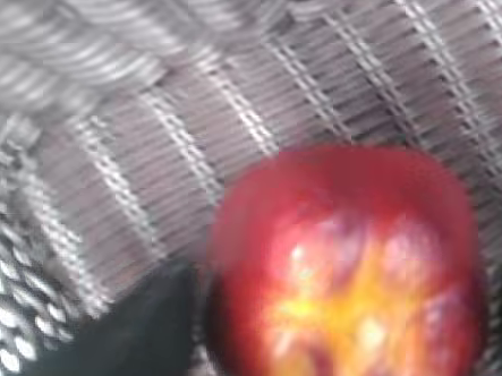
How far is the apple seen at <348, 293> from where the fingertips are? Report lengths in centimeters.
2.9 centimetres in a straight line.
